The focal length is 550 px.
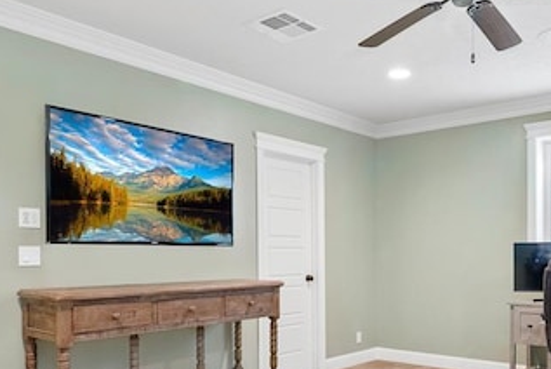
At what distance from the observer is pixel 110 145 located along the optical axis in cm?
385

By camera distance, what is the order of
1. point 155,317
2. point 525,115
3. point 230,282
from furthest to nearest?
point 525,115
point 230,282
point 155,317

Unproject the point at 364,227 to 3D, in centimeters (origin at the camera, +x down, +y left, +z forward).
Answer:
(47, -98, 590)

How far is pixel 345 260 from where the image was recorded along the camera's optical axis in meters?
5.61

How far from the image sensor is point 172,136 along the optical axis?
419cm

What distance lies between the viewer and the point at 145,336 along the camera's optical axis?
393 centimetres

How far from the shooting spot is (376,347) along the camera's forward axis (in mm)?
5830

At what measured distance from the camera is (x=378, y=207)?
6013mm

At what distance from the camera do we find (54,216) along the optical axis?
354cm

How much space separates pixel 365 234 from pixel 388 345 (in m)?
1.23

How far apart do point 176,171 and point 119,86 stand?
0.70 metres

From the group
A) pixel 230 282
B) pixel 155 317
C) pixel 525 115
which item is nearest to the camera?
pixel 155 317

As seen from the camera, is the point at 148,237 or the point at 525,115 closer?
the point at 148,237

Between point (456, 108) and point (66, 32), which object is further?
point (456, 108)

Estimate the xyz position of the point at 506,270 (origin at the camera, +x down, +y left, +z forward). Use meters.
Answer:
(0.81, -2.19, 4.90)

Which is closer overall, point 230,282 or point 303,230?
point 230,282

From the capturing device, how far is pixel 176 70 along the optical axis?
4260mm

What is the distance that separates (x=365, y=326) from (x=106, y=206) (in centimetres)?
316

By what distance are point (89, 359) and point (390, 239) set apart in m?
3.34

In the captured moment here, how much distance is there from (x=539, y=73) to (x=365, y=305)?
2.96 m

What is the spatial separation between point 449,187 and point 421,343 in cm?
165

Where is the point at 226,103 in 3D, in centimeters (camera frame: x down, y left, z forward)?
(-65, 37, 462)

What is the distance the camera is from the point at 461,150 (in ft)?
17.5
